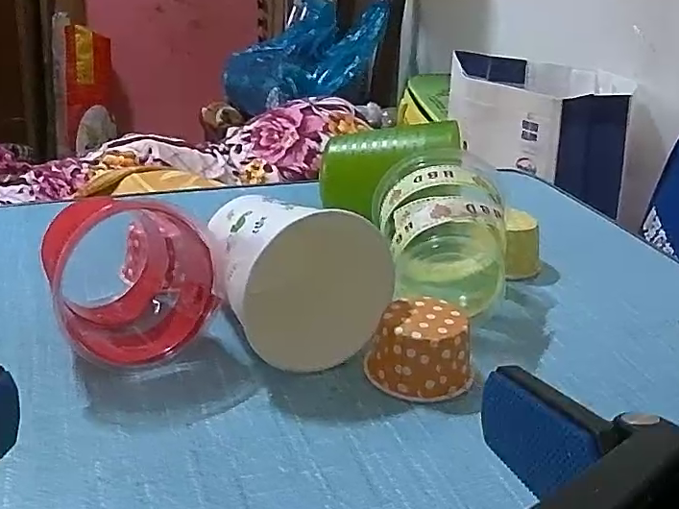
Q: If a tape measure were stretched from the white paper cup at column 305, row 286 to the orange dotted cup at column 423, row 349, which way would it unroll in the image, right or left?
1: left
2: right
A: 2
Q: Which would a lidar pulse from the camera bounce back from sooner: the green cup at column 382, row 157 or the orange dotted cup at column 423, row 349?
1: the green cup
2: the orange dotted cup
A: 2
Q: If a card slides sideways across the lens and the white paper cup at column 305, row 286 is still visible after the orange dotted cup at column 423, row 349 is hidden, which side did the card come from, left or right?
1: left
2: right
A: 2
